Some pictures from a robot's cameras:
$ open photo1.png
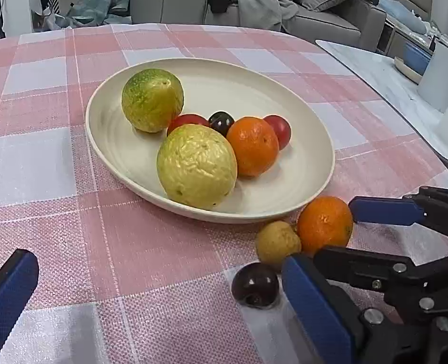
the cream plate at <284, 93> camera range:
27.9 centimeters.
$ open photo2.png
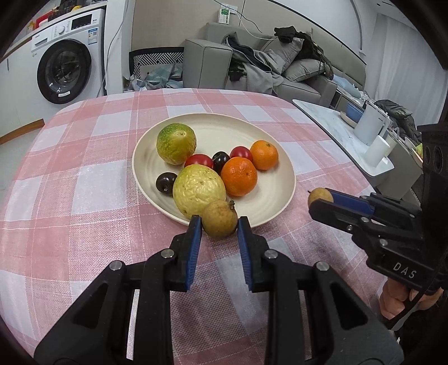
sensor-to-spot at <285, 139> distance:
31.1 centimeters.
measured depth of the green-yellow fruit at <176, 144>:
17.3 centimeters.
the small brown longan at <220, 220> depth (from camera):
11.1 centimeters.
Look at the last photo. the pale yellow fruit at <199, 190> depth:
13.3 centimeters.
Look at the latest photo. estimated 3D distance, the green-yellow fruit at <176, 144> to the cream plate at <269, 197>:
12.1 centimeters.
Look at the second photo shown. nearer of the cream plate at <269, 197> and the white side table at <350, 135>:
The cream plate.
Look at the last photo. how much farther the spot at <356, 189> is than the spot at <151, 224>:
9.7 centimeters.
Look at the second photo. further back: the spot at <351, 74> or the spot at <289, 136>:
The spot at <351, 74>.
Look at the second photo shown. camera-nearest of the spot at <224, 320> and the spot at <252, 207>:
The spot at <224, 320>.
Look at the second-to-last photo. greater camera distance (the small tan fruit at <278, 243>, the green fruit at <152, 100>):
The green fruit.
